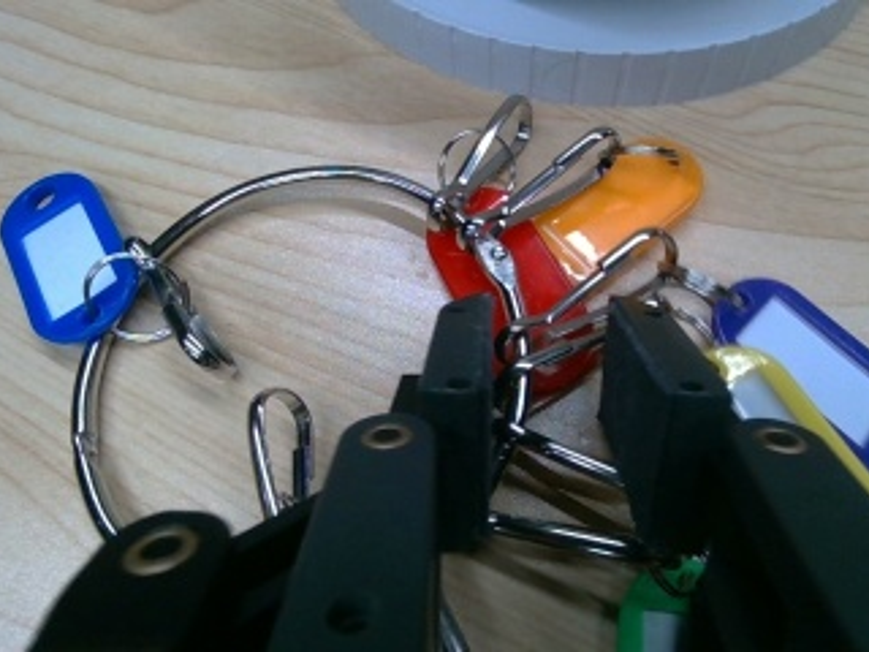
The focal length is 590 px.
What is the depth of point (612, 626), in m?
0.095
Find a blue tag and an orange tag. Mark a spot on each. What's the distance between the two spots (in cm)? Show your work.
Blue tag: at (58, 259), depth ~ 11.7 cm
Orange tag: at (620, 205), depth ~ 12.2 cm
Offset across the image ~ 11.4 cm
Depth offset = 12.2 - 11.7 = 0.5 cm
Distance = sqrt(offset across the image**2 + depth offset**2) = sqrt(11.4**2 + 0.5**2) = 11.4 cm
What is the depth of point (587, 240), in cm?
12.0
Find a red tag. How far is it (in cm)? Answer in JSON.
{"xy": [539, 281], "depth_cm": 11.5}
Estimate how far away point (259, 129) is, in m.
0.141
